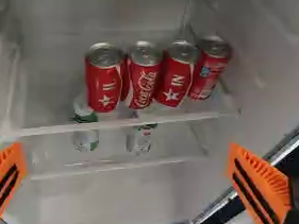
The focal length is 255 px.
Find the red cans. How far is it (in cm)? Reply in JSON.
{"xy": [143, 75], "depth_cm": 36.8}
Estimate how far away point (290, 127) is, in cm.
34.5
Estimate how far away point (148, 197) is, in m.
0.701
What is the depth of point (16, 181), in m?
0.168
